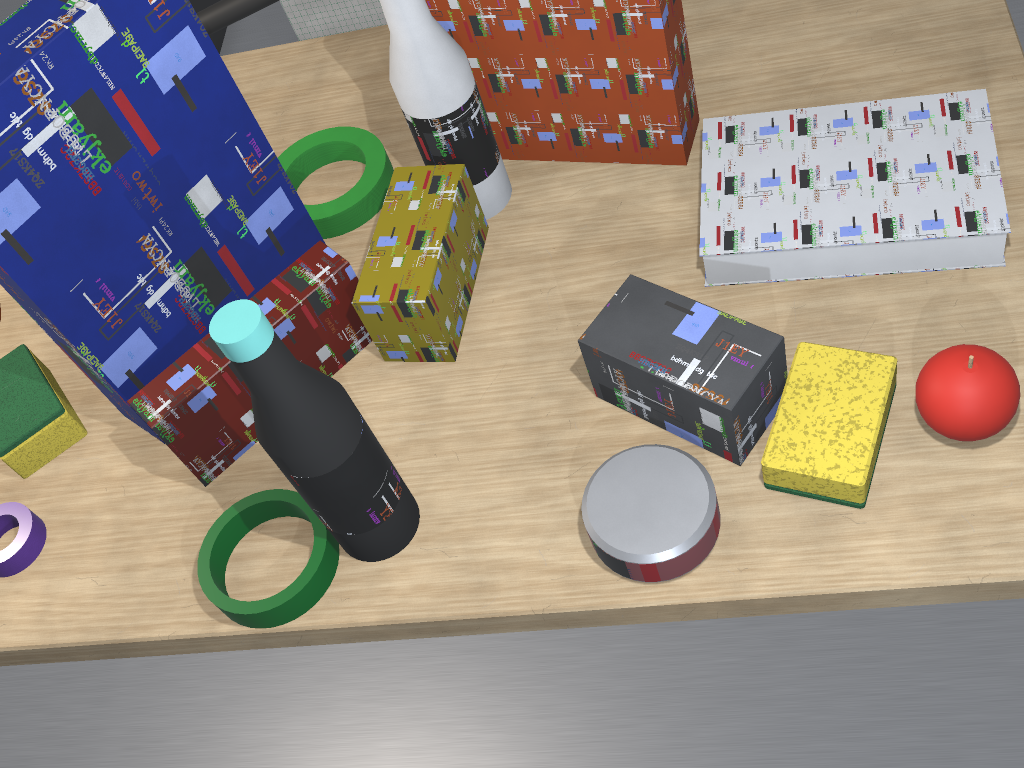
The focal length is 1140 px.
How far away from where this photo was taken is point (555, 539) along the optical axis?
75.5 cm

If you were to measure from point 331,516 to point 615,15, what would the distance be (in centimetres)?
40.3

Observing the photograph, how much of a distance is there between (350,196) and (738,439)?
1.350 ft

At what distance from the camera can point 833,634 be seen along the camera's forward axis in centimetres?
145.9

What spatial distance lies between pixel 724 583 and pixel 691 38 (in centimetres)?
52.1

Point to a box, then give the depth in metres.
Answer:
(686,367), 0.724 metres

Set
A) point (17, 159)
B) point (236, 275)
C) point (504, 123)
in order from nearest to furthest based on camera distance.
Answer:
point (17, 159)
point (236, 275)
point (504, 123)

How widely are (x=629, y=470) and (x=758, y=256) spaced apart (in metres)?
0.20

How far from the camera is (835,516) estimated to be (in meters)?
0.72

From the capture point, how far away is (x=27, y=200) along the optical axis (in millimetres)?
713

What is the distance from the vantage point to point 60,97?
0.70m

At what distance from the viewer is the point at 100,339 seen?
2.619 feet

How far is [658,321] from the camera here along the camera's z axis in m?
0.75

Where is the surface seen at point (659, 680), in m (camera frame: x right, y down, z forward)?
(0.191, 0.384, 1.481)

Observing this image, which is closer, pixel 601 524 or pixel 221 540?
pixel 601 524

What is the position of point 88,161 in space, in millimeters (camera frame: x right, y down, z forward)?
(-272, -143, 735)

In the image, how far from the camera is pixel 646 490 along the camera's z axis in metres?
0.72

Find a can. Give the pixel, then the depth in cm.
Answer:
[651,513], 70.9 cm

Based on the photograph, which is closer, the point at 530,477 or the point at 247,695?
the point at 530,477
